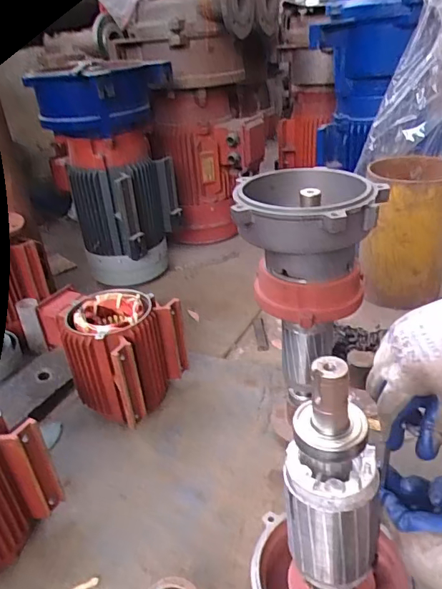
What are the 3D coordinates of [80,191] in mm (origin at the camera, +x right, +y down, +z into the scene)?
(-391, -285, 1314)

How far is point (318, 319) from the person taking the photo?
2.201ft

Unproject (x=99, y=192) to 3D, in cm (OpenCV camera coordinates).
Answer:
(-33.1, -27.7, 128.3)

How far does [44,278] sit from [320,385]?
102.0cm

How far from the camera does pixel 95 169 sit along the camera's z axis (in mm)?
1271

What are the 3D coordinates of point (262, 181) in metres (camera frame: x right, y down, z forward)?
(0.064, -0.175, 0.737)

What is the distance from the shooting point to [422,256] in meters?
1.163

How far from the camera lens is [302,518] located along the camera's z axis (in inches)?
16.12

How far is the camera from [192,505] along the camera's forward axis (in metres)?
0.761

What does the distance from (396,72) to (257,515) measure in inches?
43.01

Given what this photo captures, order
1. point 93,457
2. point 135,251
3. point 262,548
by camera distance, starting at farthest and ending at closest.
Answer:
point 135,251 > point 93,457 > point 262,548

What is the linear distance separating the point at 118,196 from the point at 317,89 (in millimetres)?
905

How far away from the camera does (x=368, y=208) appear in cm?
59.9

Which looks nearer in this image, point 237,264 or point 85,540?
point 85,540

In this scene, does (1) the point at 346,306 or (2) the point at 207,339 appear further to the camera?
(2) the point at 207,339

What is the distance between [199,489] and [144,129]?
974mm

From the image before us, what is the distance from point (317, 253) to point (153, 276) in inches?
35.82

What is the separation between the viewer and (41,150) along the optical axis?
234.7 cm

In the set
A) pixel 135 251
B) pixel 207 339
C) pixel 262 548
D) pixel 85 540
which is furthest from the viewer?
pixel 135 251

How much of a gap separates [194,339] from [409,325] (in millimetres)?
780

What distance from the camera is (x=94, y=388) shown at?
897mm

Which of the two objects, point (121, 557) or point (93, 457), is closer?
point (121, 557)

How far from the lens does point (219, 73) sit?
1427 millimetres
